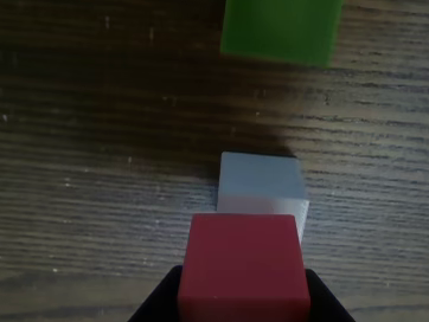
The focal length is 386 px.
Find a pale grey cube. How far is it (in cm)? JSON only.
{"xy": [262, 183], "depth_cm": 11.5}
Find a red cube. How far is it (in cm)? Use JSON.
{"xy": [245, 262], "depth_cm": 8.4}
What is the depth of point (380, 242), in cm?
14.5
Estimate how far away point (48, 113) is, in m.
0.123
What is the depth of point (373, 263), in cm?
14.9
